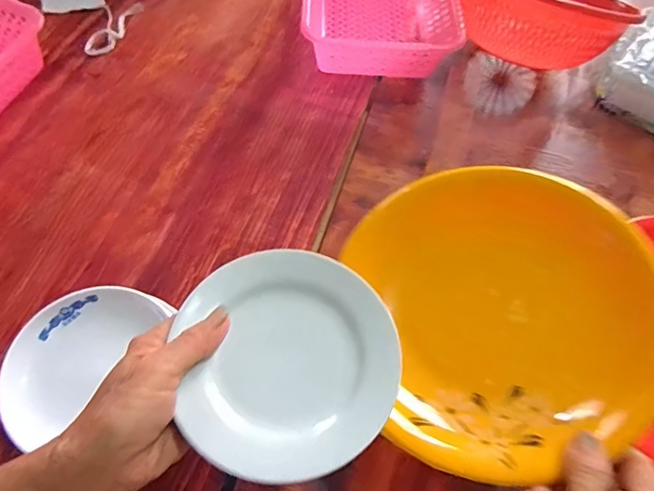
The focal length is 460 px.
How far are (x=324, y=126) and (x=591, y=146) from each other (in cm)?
37.7

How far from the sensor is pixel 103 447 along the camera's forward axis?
237 millimetres

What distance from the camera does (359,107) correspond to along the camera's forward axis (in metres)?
0.636

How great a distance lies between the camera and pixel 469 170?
15.92 inches

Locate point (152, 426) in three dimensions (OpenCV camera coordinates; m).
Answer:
(-0.099, 0.101, 0.255)

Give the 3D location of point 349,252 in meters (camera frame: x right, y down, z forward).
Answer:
(0.019, 0.006, 0.407)

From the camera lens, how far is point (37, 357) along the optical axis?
390 mm

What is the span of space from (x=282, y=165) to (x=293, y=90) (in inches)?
5.30

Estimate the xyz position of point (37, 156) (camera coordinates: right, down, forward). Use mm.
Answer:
(-354, -110, 545)

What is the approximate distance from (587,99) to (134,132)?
66.4cm

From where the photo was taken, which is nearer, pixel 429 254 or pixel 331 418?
pixel 331 418

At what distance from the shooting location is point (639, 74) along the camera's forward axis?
0.650m

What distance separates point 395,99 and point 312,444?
51.4cm

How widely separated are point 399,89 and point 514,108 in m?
0.194

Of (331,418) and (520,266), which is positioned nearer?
(331,418)

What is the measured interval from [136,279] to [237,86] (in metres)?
0.306

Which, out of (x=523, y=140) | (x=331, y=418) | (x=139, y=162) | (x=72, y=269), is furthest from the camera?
(x=523, y=140)

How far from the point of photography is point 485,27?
0.690 metres

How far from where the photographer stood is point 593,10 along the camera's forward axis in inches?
24.84

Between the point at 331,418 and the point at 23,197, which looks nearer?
the point at 331,418

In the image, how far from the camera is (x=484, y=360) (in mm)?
374

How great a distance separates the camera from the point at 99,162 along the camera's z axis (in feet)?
1.824

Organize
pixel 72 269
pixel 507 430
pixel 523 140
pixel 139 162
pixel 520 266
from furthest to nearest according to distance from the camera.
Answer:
1. pixel 523 140
2. pixel 139 162
3. pixel 72 269
4. pixel 520 266
5. pixel 507 430
